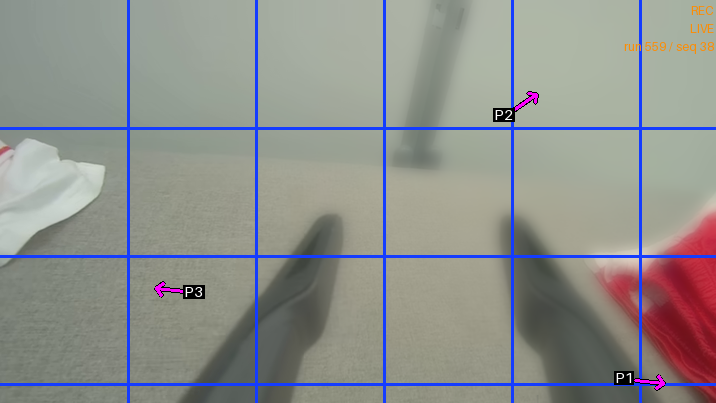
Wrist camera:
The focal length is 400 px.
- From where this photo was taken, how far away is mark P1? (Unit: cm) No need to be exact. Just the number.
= 23
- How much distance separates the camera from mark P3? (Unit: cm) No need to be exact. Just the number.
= 25
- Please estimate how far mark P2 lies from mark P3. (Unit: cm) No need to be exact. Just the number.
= 71
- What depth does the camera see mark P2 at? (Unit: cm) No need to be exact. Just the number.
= 72
